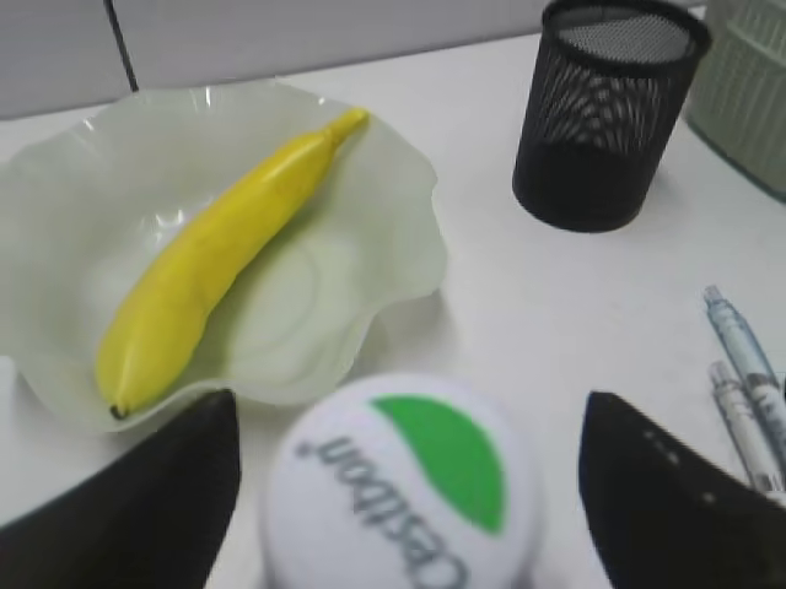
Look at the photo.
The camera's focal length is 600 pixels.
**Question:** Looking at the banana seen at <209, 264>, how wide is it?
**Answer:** 3.2 cm

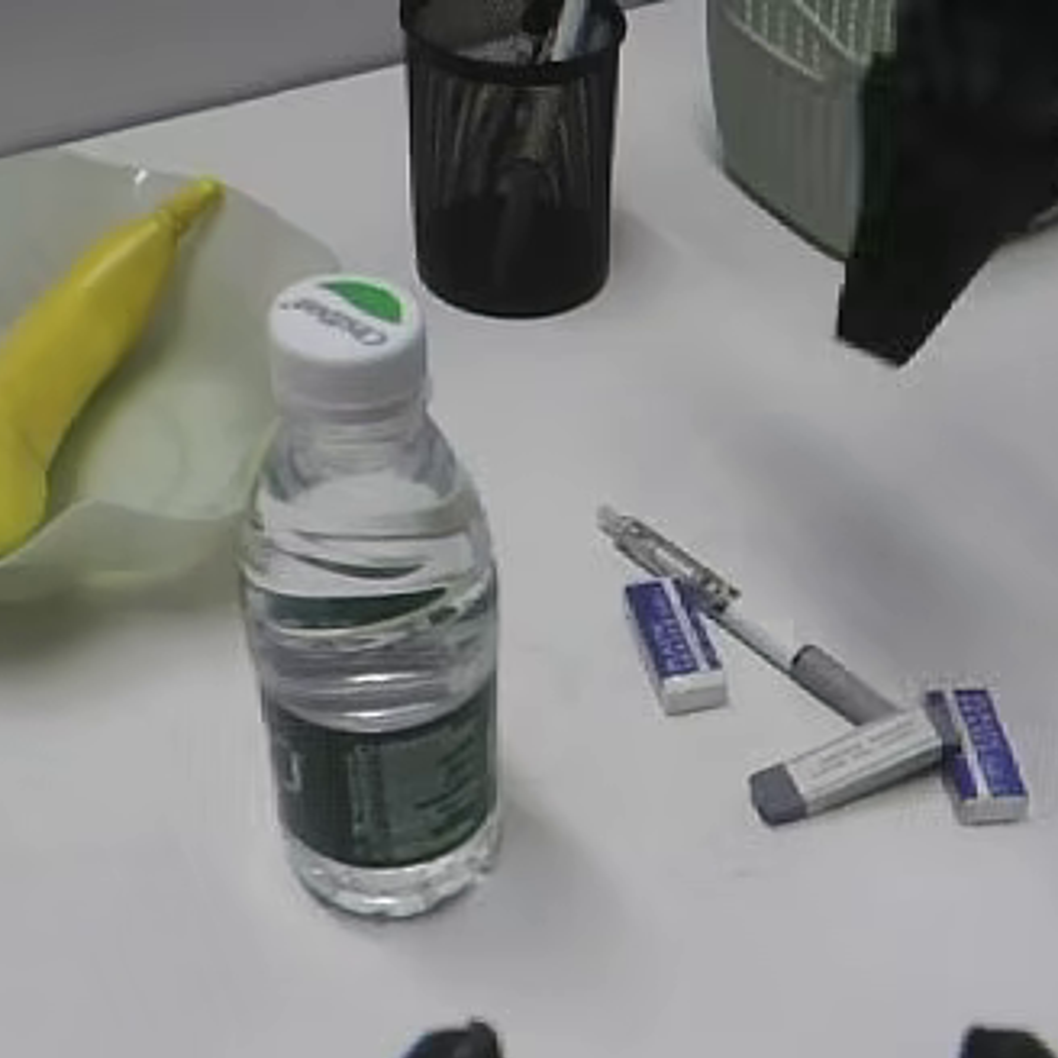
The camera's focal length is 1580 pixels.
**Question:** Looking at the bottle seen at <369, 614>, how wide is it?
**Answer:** 5.6 cm

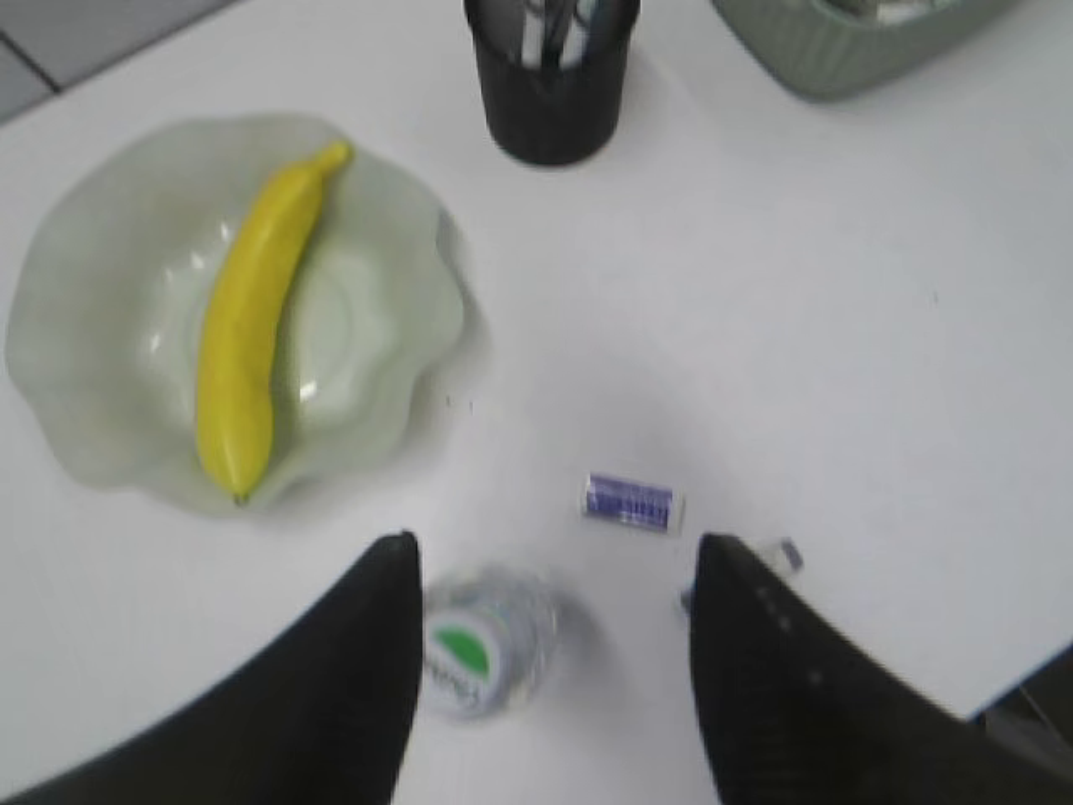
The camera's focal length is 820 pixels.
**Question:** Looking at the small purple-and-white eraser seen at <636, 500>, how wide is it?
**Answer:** 2.3 cm

